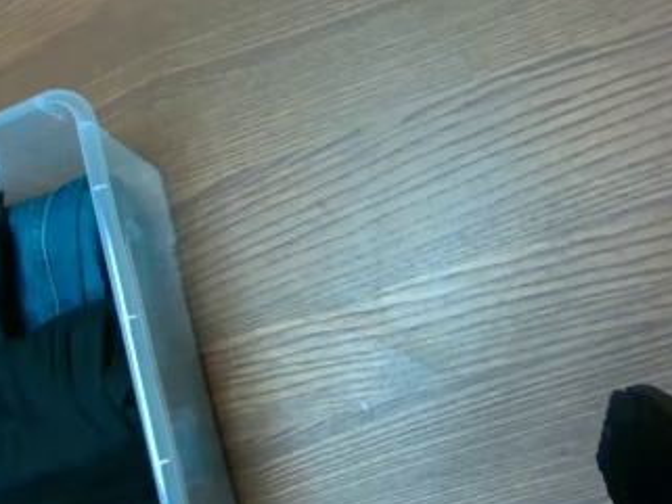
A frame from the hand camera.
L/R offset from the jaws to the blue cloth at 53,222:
Left by 165 millimetres.
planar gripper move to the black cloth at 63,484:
Left by 137 millimetres; down by 271 millimetres.
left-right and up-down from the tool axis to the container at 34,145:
Left by 176 millimetres; down by 106 millimetres.
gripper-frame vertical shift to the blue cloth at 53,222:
Down by 157 millimetres.
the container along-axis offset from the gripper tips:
357 millimetres.
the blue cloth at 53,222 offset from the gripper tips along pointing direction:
341 millimetres.
